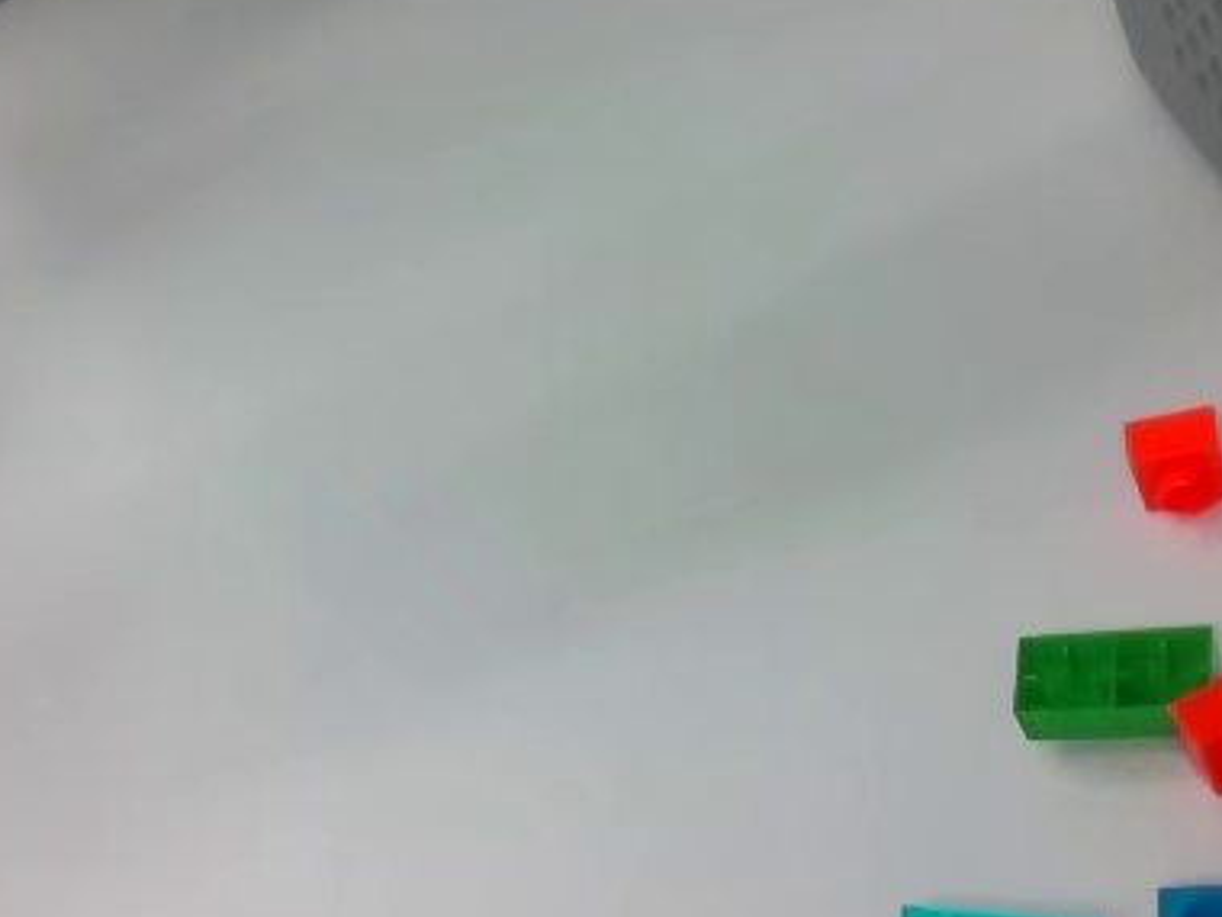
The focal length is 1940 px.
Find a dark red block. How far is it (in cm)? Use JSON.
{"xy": [1175, 448], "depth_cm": 34.5}
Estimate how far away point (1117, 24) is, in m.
0.445
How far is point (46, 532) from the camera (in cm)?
50.1
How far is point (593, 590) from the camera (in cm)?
40.3
